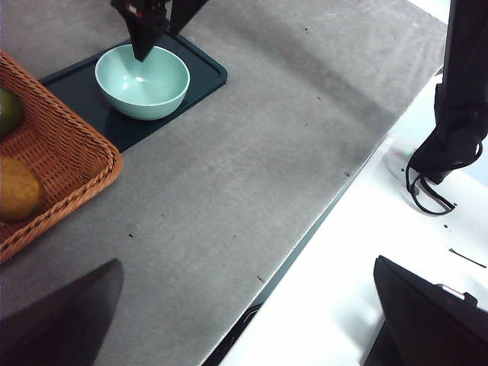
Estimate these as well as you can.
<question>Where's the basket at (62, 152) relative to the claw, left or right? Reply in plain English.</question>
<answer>From what I can see, left.</answer>
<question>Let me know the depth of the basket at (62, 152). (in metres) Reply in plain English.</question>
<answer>0.418 metres or so.</answer>
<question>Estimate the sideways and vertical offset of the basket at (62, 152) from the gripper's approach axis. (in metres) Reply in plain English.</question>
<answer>To line the gripper up with the basket at (62, 152) in its own frame, it should move 0.226 metres to the left and 0.041 metres down.</answer>
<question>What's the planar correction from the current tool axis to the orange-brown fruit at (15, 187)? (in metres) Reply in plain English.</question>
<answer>Move the gripper 0.234 metres to the left and 0.053 metres down.</answer>
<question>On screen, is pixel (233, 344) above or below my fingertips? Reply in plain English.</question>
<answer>Pixel (233, 344) appears below the fingertips in the image.</answer>
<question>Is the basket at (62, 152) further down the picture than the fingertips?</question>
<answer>No.</answer>
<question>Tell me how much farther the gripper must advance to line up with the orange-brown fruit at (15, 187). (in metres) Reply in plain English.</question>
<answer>0.217 metres or so.</answer>
